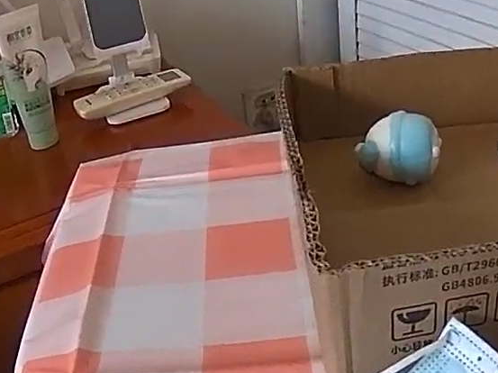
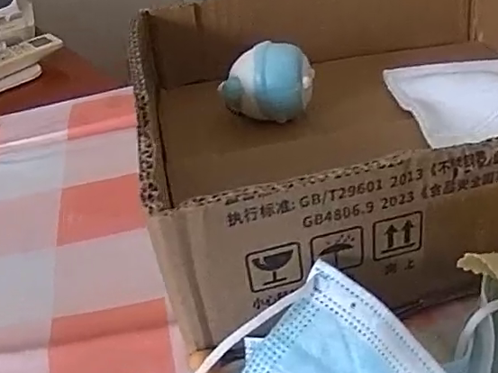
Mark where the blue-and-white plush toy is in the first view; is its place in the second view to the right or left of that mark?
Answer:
Left
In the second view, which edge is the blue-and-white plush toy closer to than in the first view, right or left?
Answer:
Left
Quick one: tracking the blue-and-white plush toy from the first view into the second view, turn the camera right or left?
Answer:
Left
